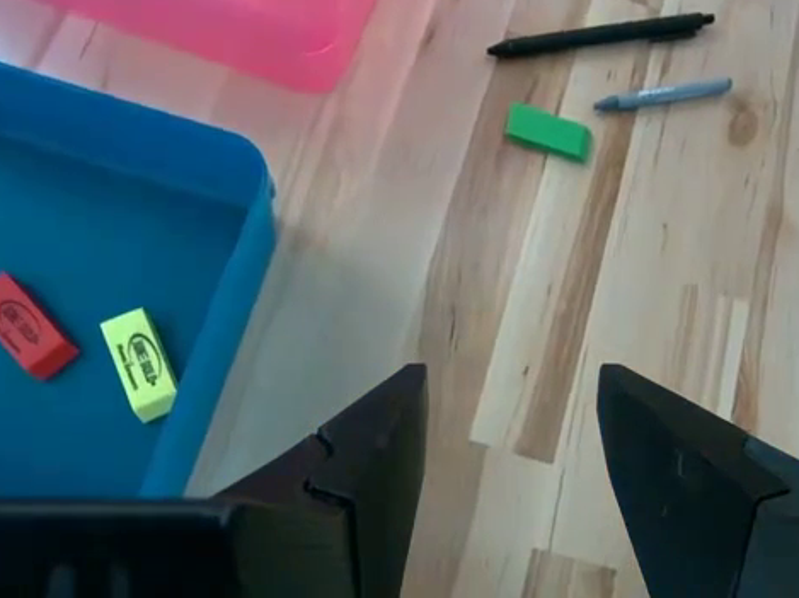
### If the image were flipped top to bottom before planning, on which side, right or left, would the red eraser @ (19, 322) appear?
left

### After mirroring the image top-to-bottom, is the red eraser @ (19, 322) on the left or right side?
left

